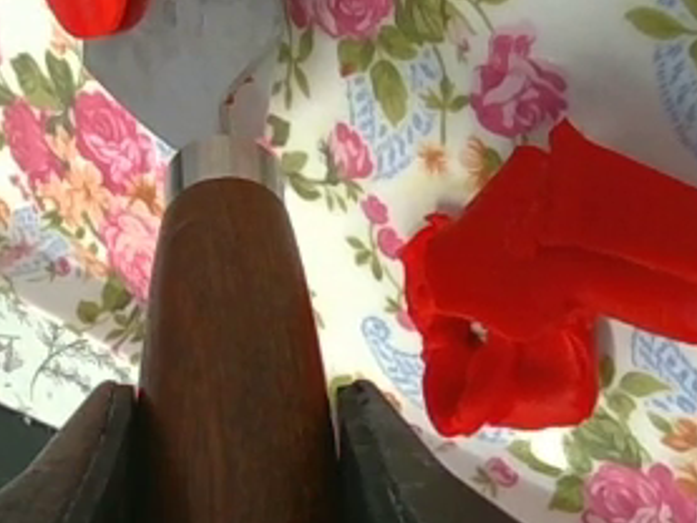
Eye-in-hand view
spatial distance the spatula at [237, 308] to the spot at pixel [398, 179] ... 8.4cm.
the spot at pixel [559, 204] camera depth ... 17.6cm.
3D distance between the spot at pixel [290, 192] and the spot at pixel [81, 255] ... 10.2cm.
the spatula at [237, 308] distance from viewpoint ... 14.1cm.
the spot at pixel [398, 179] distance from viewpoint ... 21.9cm.
